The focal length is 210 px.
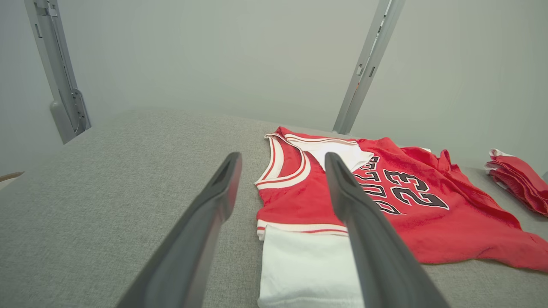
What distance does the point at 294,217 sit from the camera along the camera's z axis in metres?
0.250

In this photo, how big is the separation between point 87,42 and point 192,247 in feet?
2.985

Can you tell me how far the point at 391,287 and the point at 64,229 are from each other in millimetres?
290

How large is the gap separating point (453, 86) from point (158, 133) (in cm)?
95.3

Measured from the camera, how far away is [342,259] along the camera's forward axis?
20.4cm

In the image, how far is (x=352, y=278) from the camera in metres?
0.192

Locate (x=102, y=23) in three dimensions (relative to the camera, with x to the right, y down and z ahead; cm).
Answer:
(-53.6, -38.7, 62.4)

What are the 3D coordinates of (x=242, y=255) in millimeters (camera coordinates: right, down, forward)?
(-33, 112, 213)

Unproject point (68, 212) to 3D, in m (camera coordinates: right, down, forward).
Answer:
(-0.224, 0.072, 0.216)

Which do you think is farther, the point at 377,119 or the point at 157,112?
the point at 377,119

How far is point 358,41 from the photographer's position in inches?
26.07

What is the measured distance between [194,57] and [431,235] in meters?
0.751

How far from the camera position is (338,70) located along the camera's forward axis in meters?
0.709

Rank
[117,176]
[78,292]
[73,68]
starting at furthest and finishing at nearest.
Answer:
[73,68] → [117,176] → [78,292]

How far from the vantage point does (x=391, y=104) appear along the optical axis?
0.773 metres

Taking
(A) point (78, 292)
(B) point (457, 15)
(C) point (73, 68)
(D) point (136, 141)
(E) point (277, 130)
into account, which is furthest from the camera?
(C) point (73, 68)

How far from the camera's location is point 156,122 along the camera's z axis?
0.404 metres

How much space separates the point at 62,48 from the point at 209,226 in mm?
949

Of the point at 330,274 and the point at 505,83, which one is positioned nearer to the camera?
the point at 330,274

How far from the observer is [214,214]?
0.242 feet

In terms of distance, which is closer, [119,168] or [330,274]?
[330,274]

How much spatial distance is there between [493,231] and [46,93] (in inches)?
42.07

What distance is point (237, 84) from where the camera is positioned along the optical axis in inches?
28.79
